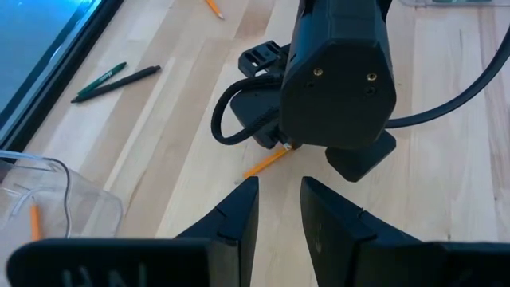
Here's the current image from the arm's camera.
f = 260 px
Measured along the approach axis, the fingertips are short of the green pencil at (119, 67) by 13.5 in.
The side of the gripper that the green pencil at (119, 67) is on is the left.
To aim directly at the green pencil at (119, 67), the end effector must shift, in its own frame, up.
